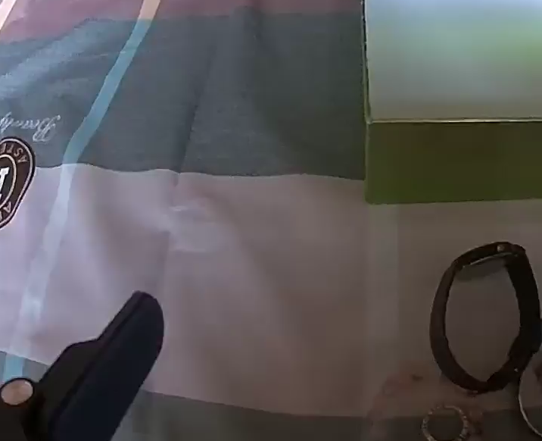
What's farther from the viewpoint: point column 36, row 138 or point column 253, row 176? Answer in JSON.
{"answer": "point column 36, row 138"}
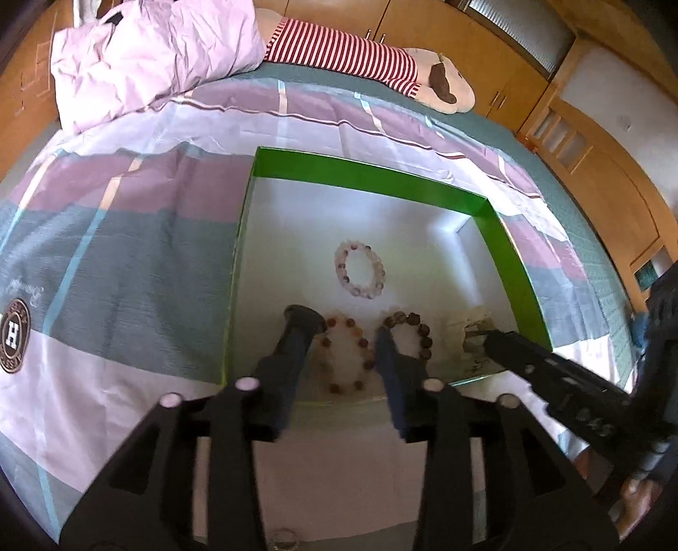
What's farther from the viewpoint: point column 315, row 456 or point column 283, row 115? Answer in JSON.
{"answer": "point column 283, row 115"}
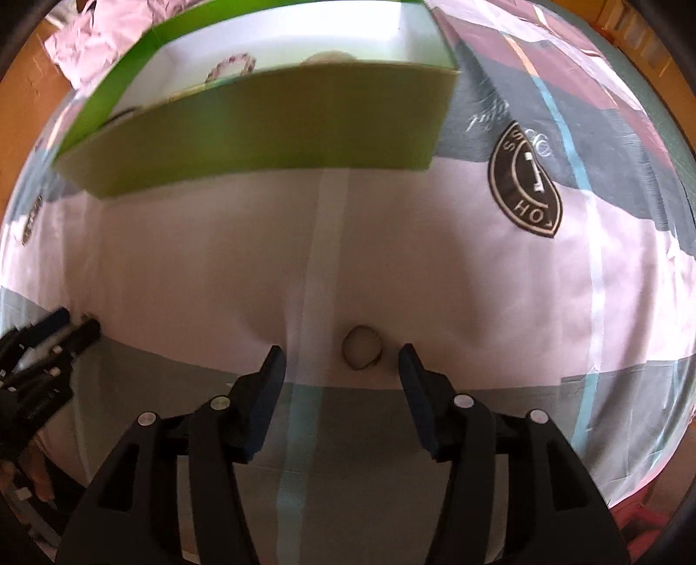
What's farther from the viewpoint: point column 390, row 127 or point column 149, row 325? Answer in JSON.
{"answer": "point column 149, row 325"}
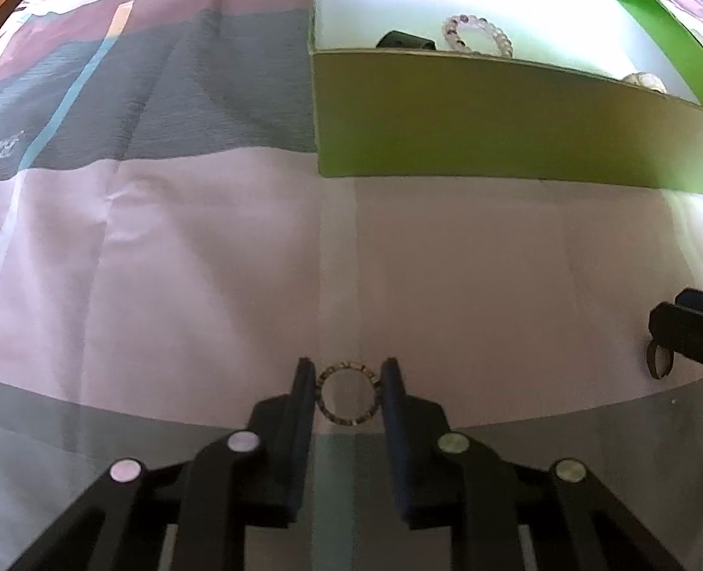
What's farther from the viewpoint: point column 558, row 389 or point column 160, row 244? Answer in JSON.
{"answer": "point column 160, row 244"}
